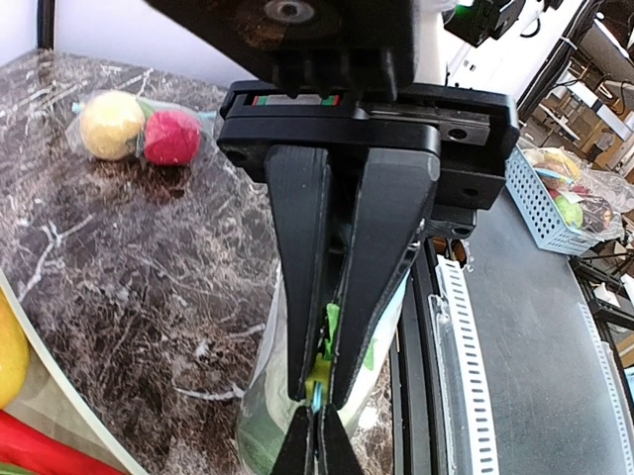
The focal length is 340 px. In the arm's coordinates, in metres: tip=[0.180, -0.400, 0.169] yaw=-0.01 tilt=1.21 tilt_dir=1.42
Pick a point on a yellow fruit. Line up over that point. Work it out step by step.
Yellow fruit: pixel (113, 119)
Spot straight below the gripper: (239, 462)
Gap right in the picture ~ -0.185 m
Gap up in the picture ~ 0.269 m
Picture right, in the arm's axes = (cos(yaw), sin(yaw)) = (cos(-0.01), sin(-0.01)) = (1.000, -0.010)
Picture up, in the arm's axes = (-sin(yaw), cos(yaw)) = (0.010, 1.000)
Move = gap right * picture right + gap up * picture up = -0.185 * (1.000, -0.010) + 0.269 * (0.010, 1.000) = (-0.182, 0.271) m
Goal = tip + move = (0.180, -0.400) + (-0.182, 0.271) = (-0.002, -0.129) m
Length of the move = sqrt((-0.182)**2 + 0.271**2) = 0.326 m
Already lined up (within 0.02 m)? 0.326 >= 0.02, so no
